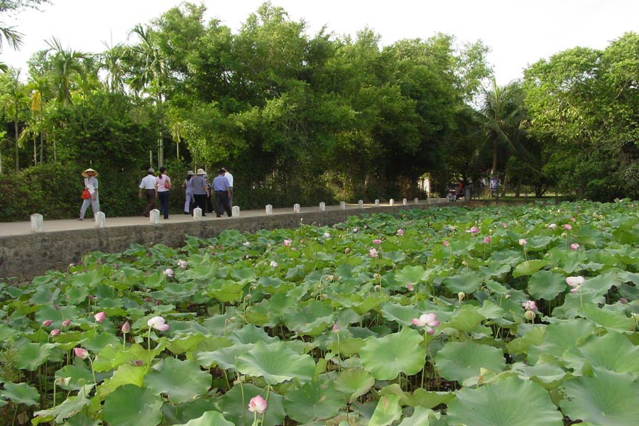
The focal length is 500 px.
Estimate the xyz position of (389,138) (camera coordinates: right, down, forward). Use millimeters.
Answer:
(3237, -3467, 22922)

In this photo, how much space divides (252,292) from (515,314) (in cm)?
187

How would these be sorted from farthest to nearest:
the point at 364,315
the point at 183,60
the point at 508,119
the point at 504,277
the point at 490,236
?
the point at 508,119, the point at 183,60, the point at 490,236, the point at 504,277, the point at 364,315

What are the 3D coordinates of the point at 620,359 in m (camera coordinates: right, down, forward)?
(0.99, 0.48, 1.63)

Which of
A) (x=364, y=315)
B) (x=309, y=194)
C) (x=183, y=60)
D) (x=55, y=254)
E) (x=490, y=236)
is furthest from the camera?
(x=309, y=194)

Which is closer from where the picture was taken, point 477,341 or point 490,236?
point 477,341

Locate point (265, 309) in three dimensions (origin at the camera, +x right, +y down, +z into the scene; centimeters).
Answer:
(-32, 57, 290)

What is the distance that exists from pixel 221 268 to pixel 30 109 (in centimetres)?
2324

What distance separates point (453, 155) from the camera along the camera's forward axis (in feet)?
101

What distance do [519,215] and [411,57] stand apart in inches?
740

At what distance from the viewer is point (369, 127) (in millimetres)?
20047

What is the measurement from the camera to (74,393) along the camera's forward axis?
7.98ft

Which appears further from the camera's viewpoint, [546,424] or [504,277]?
[504,277]

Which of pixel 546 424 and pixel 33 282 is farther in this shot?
pixel 33 282

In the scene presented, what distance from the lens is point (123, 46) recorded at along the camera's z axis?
2292 cm

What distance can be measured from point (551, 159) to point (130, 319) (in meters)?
25.1

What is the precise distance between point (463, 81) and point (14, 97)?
82.4 ft

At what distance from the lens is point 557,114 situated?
73.6 feet

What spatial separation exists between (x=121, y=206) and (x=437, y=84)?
55.1 feet

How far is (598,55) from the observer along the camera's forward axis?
21.1 metres

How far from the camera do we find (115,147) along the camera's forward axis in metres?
13.4

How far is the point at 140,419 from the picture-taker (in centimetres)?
161

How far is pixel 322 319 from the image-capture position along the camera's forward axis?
2518 mm
